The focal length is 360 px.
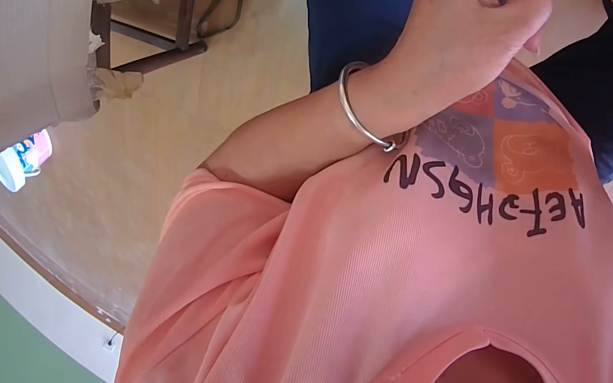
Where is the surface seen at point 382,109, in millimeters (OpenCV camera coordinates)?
(41, -44, 188)

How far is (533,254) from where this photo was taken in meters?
0.18

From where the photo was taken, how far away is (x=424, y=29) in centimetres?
15.3

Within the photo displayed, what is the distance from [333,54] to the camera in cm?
35.1

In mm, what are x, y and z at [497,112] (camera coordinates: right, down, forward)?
(148, -58, 246)

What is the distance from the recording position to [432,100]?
171mm

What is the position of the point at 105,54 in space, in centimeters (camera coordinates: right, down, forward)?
(-36.9, -22.5, 53.5)

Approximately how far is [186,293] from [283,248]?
0.194ft

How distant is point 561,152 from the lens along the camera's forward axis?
210mm

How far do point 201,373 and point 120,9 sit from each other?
1.00 metres

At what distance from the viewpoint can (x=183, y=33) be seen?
0.73 metres

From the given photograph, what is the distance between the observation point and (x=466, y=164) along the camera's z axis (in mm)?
218

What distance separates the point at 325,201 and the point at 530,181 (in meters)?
0.14

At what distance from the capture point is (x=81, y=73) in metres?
0.32

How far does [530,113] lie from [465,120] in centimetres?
5.8

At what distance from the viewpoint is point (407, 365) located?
15.6 cm
